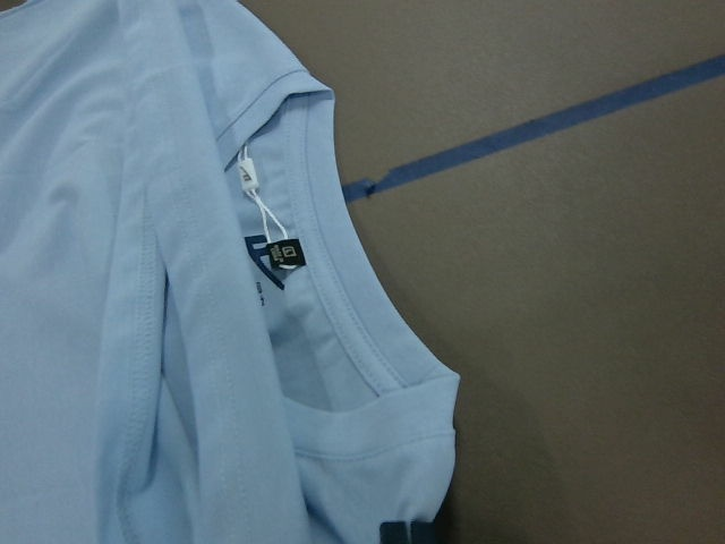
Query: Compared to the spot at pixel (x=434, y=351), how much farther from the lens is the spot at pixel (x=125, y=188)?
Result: Approx. 1.9 inches
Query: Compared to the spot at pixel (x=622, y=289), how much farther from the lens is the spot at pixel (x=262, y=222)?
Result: Approx. 1.7 inches
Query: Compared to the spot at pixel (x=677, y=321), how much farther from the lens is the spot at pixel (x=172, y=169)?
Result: Approx. 2.0 inches
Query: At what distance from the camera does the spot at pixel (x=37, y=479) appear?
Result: Approx. 8.6 inches
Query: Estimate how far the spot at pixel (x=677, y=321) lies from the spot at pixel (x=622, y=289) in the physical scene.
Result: Approx. 0.8 inches
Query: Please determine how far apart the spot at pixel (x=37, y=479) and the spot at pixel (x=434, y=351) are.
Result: Approx. 6.8 inches
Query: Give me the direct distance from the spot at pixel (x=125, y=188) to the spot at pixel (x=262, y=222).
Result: Approx. 2.8 inches
